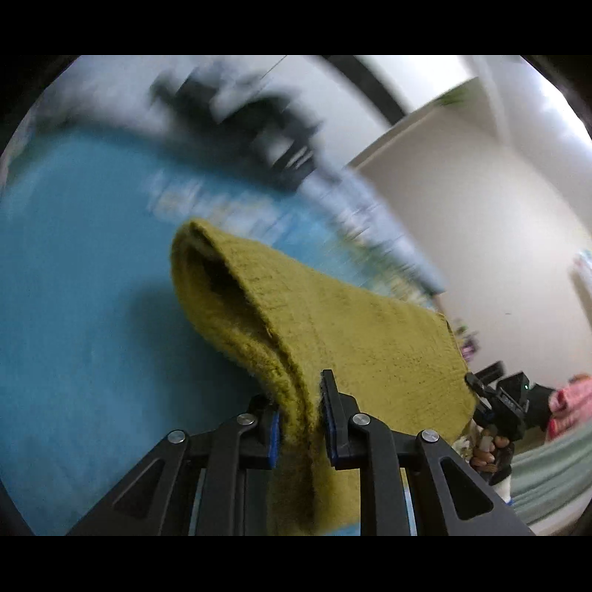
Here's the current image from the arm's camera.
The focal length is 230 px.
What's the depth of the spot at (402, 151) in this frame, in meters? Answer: 2.38 metres
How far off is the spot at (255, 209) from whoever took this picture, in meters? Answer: 0.35 metres
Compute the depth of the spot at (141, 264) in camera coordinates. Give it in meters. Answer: 0.17 metres
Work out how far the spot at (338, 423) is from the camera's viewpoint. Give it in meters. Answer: 0.08 metres
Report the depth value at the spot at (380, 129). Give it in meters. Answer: 1.34 metres
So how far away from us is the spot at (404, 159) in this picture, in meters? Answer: 2.35 metres
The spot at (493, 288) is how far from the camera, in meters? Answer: 1.55 metres
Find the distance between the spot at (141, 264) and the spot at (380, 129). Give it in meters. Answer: 2.07 metres
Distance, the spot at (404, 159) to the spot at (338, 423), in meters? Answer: 3.46 metres
